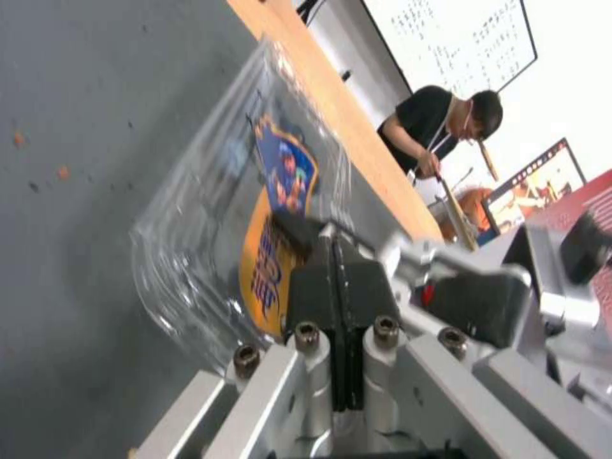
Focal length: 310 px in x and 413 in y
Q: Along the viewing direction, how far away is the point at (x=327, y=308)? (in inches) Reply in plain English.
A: The point at (x=327, y=308) sits 4.2 in from the camera.
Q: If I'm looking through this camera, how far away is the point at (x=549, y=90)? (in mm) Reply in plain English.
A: The depth of the point at (x=549, y=90) is 2620 mm.
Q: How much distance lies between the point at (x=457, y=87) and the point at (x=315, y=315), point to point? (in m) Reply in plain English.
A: Measured point to point, the point at (x=457, y=87) and the point at (x=315, y=315) are 3.058 m apart.
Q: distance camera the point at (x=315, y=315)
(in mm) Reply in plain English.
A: The point at (x=315, y=315) lies at roughly 104 mm from the camera.
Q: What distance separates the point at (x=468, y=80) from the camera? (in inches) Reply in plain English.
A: In this image, the depth of the point at (x=468, y=80) is roughly 105.0 in.
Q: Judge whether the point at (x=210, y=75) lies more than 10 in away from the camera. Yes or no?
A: No
